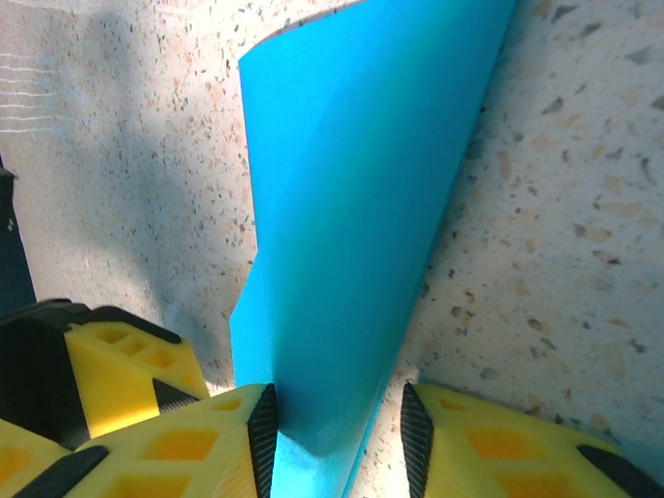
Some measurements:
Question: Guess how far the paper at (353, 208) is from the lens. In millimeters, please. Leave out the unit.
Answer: 76

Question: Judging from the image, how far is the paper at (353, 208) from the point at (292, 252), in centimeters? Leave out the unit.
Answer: 1.8

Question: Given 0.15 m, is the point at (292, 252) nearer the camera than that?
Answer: yes

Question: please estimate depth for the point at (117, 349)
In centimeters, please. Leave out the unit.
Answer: 14.4

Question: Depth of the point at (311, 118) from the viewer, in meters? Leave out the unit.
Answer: 0.091

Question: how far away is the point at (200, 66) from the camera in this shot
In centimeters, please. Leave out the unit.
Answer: 13.4

